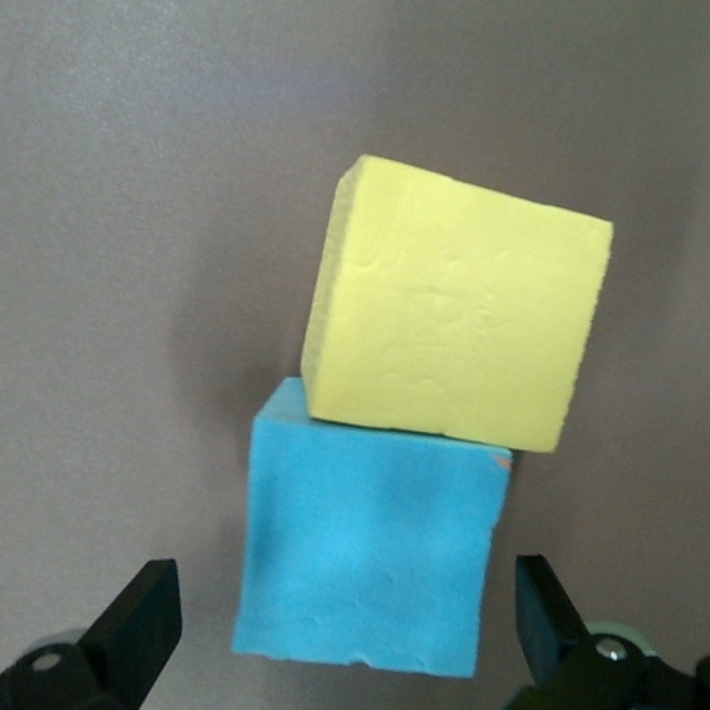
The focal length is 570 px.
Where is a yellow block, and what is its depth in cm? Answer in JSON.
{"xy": [457, 292], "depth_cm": 13.0}
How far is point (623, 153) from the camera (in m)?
0.189
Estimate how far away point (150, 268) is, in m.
0.173
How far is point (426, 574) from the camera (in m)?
0.139
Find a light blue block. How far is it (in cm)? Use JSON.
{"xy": [372, 521], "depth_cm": 13.5}
